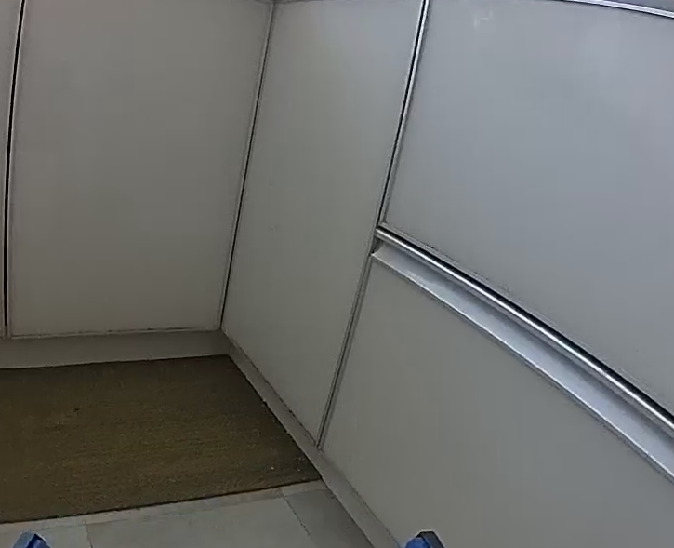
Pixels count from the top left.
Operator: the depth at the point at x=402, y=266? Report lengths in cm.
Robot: 64.2 centimetres
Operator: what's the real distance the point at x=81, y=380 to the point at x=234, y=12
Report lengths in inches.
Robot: 26.9 inches
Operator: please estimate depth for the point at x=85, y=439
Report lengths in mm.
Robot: 778 millimetres
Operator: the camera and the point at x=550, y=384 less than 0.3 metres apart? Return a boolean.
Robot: false
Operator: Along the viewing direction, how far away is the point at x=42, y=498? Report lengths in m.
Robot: 0.642 metres
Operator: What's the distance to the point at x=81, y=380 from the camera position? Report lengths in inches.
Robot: 36.2 inches
